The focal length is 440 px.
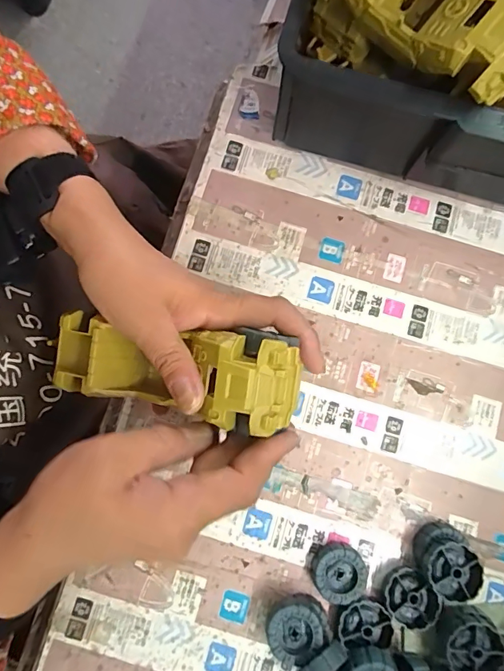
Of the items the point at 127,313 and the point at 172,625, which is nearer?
the point at 127,313

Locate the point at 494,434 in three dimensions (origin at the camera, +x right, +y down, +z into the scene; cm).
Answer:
(19.4, 7.8, 36.6)

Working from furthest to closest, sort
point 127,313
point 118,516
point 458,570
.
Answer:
point 458,570, point 127,313, point 118,516

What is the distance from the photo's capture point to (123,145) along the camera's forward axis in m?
0.519

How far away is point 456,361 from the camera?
0.371 meters

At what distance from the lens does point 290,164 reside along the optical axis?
384 mm

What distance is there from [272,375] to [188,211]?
19.0cm

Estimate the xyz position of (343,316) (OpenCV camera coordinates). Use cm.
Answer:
(7.6, -1.7, 36.9)

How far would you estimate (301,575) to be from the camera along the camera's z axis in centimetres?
34.0

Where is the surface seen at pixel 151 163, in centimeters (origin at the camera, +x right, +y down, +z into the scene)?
(-12.3, -21.2, 52.6)

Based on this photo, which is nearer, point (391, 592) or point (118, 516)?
point (118, 516)

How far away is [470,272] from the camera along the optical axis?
381 millimetres

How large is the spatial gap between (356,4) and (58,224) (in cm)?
24.1

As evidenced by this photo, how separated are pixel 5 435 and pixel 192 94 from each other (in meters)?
1.159

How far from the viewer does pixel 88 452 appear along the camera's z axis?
0.225 meters

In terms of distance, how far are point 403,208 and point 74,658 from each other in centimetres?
43.1

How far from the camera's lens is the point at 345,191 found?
38.4 cm

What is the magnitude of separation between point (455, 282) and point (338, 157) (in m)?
0.146

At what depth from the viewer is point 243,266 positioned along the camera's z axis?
0.367 meters

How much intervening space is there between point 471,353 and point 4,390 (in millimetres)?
355

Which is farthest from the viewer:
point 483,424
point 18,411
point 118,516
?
point 483,424

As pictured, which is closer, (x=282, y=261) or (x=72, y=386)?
(x=72, y=386)

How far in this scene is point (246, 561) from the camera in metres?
0.338
